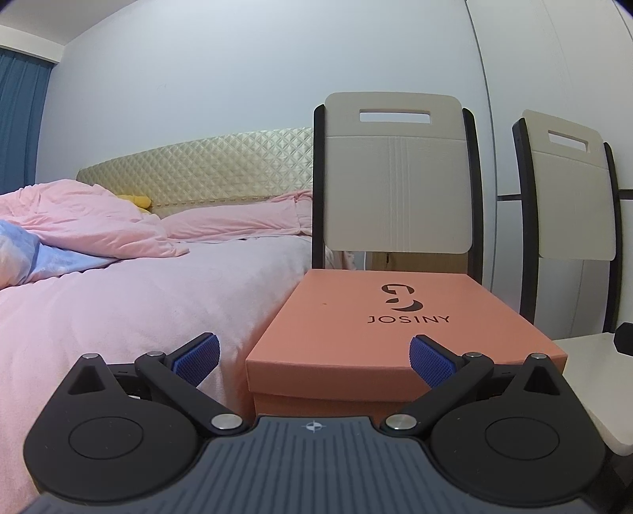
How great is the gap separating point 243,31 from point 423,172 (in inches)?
62.61

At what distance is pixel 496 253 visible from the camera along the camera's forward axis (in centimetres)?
131.9

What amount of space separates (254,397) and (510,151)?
1.47 metres

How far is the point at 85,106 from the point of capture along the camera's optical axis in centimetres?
151.8

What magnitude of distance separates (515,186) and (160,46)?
2.29 m

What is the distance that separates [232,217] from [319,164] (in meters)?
0.55

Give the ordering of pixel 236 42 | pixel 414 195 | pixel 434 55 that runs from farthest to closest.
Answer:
pixel 236 42 > pixel 434 55 > pixel 414 195

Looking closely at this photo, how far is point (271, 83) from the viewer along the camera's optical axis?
1.36 meters

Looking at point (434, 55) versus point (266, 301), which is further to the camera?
point (434, 55)

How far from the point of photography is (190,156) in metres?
1.36

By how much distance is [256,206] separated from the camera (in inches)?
41.97

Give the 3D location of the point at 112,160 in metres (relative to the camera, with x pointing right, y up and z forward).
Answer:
(-1.260, 0.654, 1.462)

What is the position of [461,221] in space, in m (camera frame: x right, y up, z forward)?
(0.284, 0.084, 0.517)

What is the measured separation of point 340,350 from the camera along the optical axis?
0.792 ft

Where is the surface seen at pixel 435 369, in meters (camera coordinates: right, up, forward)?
(0.049, -0.042, 0.107)

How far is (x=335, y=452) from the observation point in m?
0.05

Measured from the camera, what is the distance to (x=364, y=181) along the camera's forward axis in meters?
0.55

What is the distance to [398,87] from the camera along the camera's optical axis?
1269mm

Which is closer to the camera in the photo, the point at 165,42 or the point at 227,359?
the point at 227,359

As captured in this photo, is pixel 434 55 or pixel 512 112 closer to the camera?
pixel 512 112

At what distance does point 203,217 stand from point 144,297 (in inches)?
32.18

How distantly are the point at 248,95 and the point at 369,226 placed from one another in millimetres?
1263

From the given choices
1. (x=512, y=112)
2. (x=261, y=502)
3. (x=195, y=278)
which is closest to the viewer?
(x=261, y=502)
